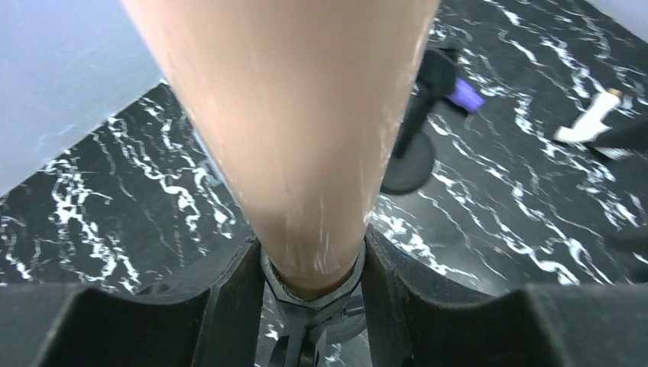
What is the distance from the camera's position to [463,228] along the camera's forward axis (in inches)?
17.90

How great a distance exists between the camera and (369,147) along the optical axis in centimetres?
6.3

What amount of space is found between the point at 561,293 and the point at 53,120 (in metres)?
0.614

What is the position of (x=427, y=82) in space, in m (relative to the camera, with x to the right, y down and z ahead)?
(0.098, -0.093, 0.294)

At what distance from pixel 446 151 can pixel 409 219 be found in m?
0.118

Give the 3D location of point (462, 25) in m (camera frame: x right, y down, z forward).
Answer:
(0.240, -0.267, 0.543)

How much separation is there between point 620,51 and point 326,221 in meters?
0.678

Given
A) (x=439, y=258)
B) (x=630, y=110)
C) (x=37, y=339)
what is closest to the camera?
(x=37, y=339)

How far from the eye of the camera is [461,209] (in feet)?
1.516

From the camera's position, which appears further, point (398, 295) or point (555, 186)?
point (555, 186)

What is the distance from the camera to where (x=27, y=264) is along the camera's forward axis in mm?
478

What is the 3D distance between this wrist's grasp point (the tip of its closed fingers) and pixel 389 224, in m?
0.331

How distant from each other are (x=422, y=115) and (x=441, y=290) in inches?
11.66

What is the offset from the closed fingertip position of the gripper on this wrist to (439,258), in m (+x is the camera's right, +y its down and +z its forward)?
(0.166, 0.079, 0.297)

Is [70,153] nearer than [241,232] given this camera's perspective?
No

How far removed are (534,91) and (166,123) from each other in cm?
57.7

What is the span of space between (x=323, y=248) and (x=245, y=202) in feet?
0.087

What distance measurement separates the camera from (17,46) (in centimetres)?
38.3

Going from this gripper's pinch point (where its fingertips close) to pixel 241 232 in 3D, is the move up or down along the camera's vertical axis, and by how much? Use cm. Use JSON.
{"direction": "down", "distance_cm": 4.8}

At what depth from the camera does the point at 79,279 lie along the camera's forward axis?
46.7 cm

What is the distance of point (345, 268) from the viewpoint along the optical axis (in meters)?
0.111

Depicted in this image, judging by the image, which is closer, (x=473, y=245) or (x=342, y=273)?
(x=342, y=273)

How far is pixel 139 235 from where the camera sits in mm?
479

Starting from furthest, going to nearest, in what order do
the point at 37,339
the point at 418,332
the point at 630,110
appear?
the point at 630,110
the point at 418,332
the point at 37,339

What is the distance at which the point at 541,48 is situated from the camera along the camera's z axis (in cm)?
52.3

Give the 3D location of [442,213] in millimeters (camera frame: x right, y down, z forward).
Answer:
(174, 38, 462)

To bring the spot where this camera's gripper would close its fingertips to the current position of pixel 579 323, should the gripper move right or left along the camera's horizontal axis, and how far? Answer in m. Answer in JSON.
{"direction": "right", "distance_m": 0.027}
